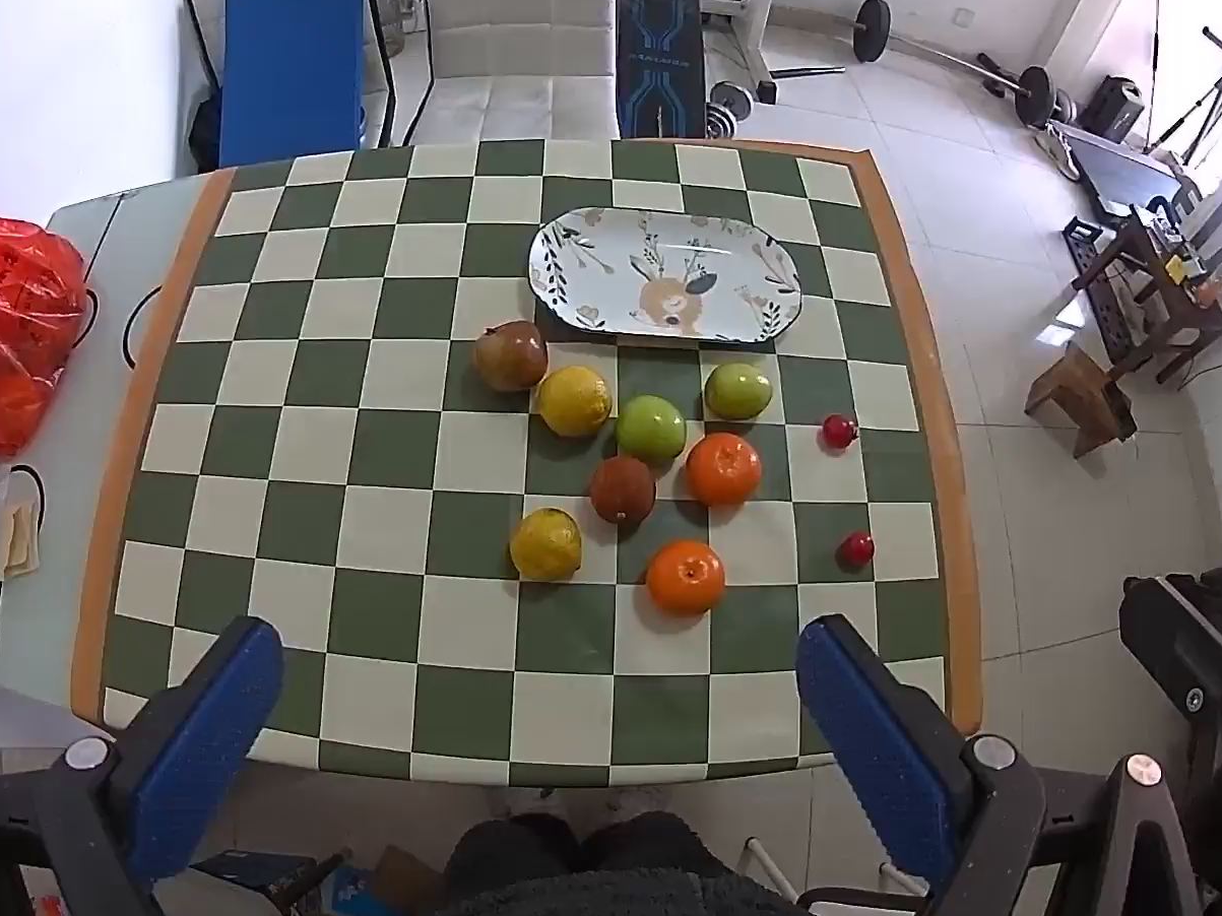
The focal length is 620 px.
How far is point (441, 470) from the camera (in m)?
0.537
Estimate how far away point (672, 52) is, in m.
1.588
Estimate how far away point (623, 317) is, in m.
0.584
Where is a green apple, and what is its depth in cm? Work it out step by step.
Position in the image: (647, 422)
Edges: (618, 422), (684, 435)
Size in the image = √((684 - 618)² + (435 - 422)²) = 67 px
Real size ≈ 5.6 cm
Depth = focal length × real size / size in the image = 620 × 5.6 / 67 = 51.8 cm
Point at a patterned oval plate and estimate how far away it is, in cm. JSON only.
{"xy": [608, 267], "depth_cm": 60.8}
